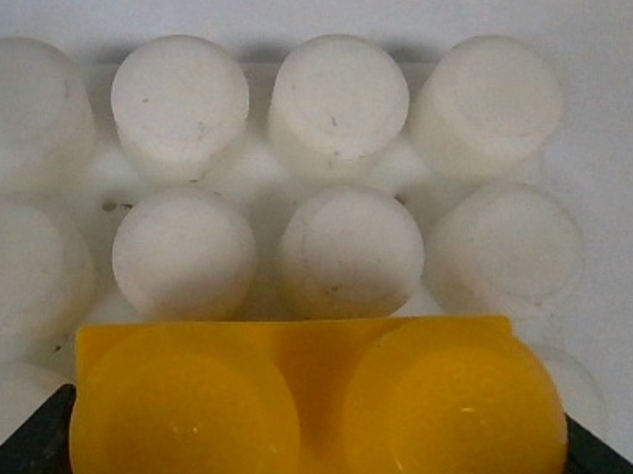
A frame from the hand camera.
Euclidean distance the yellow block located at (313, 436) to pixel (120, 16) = 11.5 cm.
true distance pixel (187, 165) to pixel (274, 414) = 6.6 cm.
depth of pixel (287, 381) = 9.0 cm.
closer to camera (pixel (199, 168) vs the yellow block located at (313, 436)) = The yellow block located at (313, 436).
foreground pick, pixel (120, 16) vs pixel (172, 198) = Pixel (172, 198).
